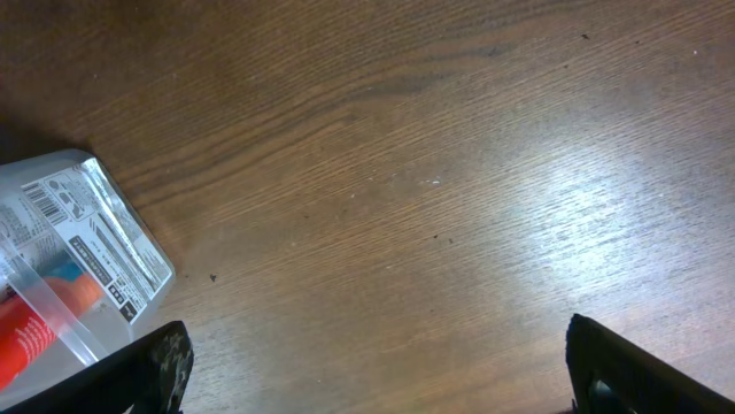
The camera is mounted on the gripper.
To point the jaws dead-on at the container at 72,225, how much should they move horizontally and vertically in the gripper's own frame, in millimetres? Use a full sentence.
It's 156 mm to the left and 21 mm down in the gripper's frame.

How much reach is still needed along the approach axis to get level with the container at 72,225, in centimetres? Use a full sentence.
The gripper's remaining advance to be level with the container at 72,225 is 10.2 cm.

